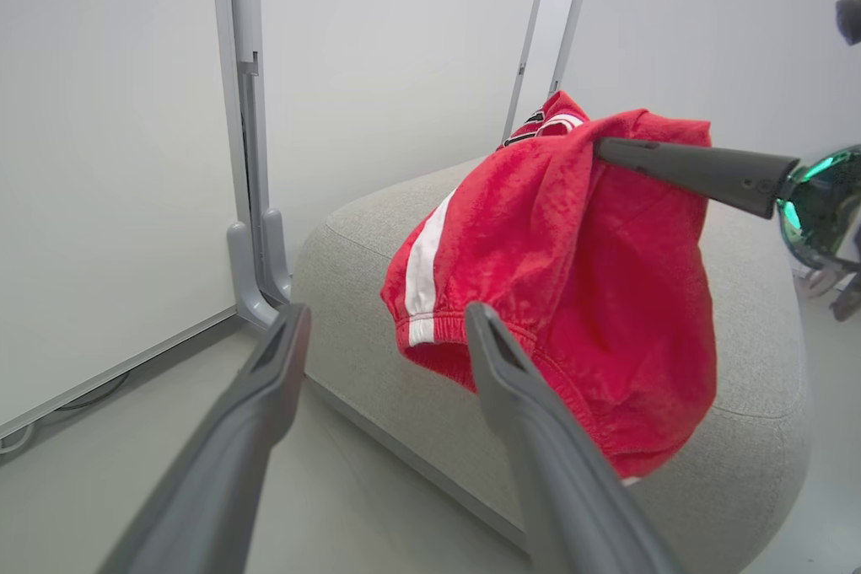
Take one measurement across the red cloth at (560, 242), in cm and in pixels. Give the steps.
Actual size ≈ 14.5 cm
Opposite edges: (459, 186), (712, 326)
Size in pixels = sqrt((712 - 459)^2 + (326 - 186)^2) = 289 px
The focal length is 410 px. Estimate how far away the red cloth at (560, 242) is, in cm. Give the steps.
Depth = focal length * actual size / size in pixels = 410 * 14.5 / 289 = 20.6 cm
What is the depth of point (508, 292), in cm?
20.8
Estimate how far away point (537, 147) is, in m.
0.224
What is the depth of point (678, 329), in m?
0.200
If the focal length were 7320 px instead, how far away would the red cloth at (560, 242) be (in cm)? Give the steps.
Depth = focal length * actual size / size in pixels = 7320 * 14.5 / 289 = 367.3 cm
